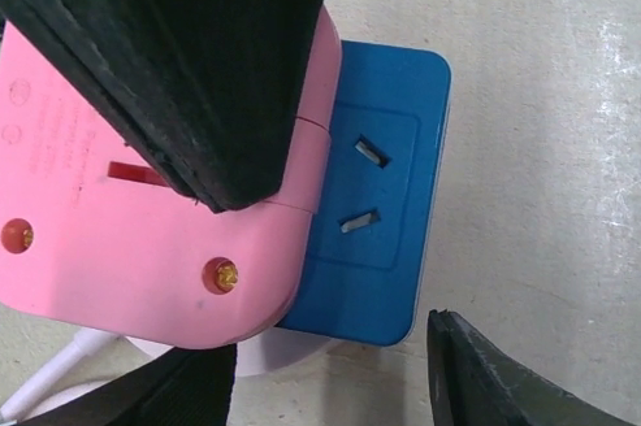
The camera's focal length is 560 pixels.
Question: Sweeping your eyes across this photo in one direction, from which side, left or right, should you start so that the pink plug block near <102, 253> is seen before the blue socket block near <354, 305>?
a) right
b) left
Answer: b

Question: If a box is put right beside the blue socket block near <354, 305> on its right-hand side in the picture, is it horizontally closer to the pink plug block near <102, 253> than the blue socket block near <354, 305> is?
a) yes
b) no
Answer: b

